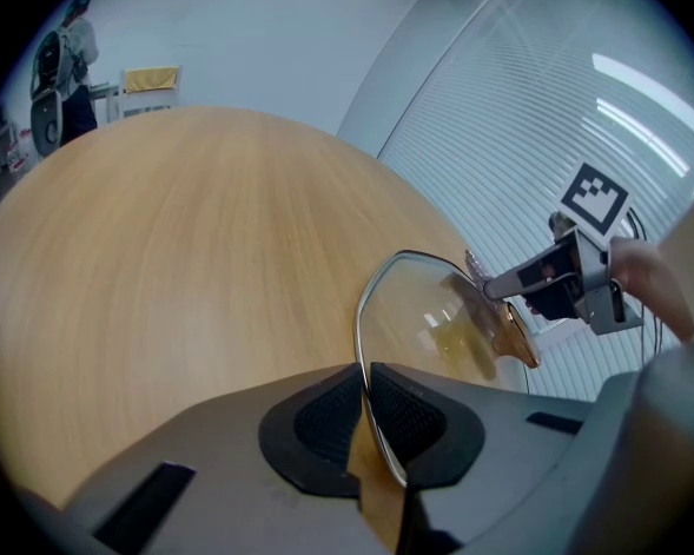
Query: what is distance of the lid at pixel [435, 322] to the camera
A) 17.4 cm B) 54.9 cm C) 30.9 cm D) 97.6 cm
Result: A
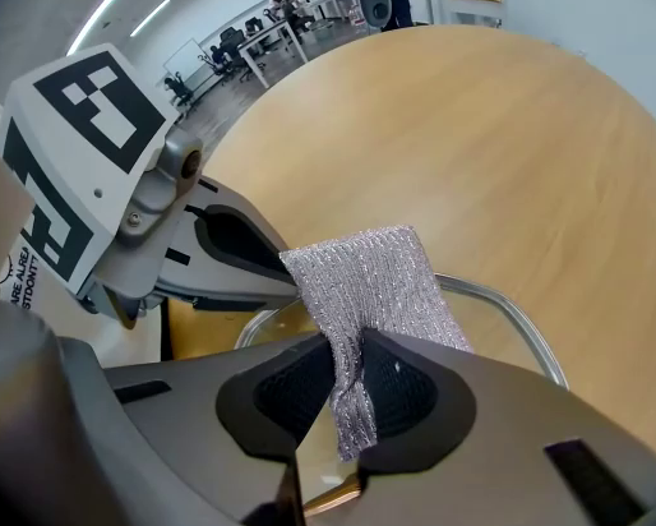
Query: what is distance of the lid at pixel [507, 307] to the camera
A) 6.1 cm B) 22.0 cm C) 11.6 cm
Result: C
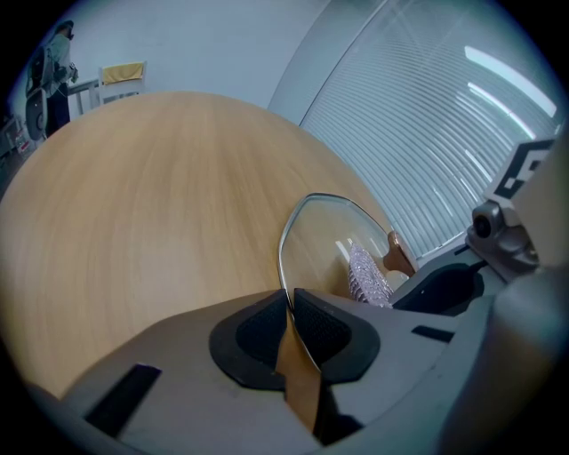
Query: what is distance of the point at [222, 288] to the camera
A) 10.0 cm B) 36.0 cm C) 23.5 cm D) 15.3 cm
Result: A
